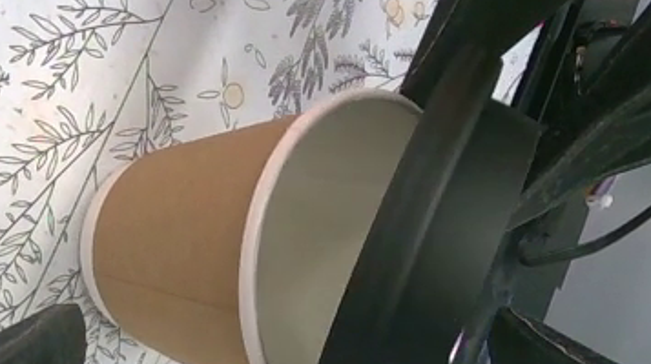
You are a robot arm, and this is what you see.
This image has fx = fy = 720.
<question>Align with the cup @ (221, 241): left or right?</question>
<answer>left</answer>
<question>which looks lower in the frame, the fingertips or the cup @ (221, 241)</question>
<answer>the fingertips</answer>
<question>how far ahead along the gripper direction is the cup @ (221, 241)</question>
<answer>1.5 centimeters</answer>
